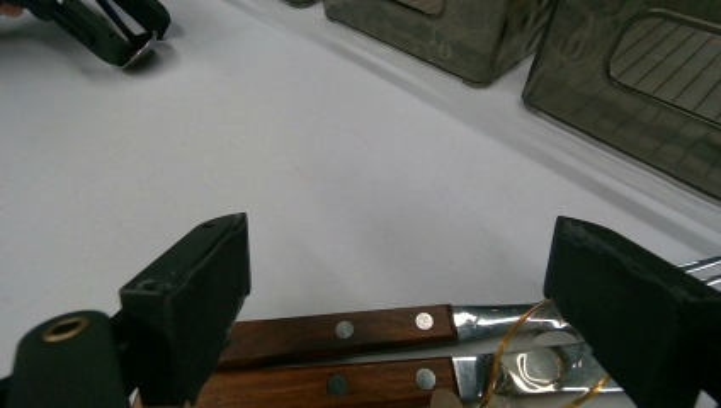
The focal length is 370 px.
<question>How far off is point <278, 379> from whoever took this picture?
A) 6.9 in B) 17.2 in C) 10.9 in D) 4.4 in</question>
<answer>D</answer>
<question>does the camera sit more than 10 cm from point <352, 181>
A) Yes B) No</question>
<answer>A</answer>
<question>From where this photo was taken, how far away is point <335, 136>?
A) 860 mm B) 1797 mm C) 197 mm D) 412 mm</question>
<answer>C</answer>
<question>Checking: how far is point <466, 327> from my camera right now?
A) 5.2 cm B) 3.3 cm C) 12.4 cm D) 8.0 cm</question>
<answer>C</answer>
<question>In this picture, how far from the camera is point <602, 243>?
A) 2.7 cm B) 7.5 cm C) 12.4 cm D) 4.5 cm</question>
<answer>B</answer>
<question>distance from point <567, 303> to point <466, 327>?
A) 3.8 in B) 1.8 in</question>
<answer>B</answer>
